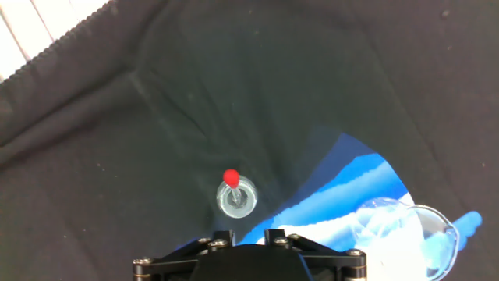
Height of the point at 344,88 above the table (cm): 0.0
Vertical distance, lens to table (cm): 44.1
